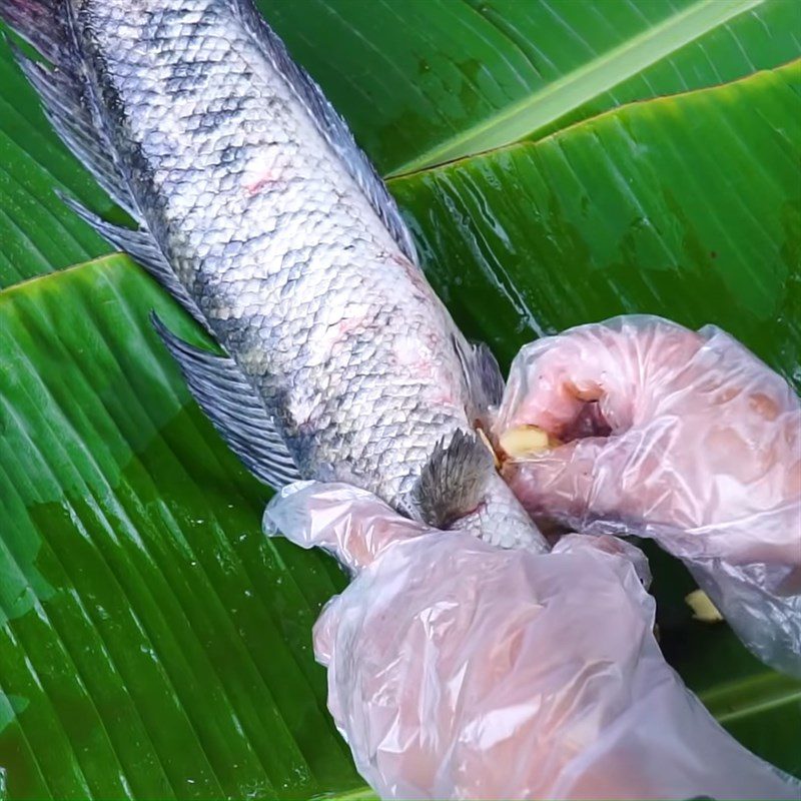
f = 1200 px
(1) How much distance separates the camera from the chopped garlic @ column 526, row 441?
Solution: 37.2 cm.
